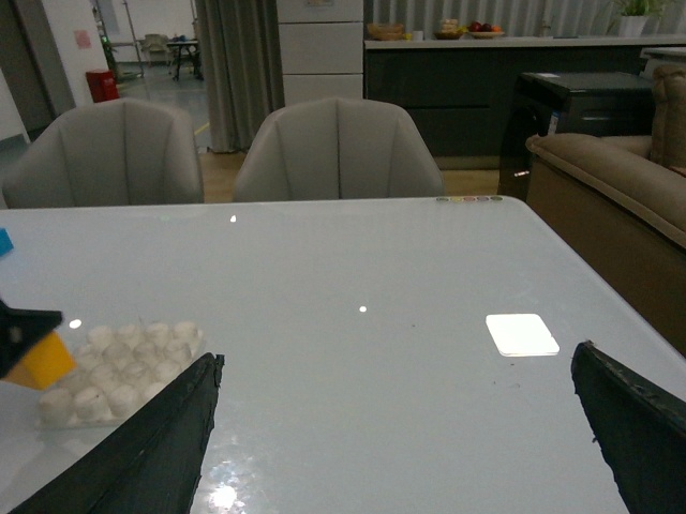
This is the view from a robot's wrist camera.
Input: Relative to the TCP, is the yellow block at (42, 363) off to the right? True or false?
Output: False
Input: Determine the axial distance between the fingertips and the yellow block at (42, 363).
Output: 17.7 centimetres
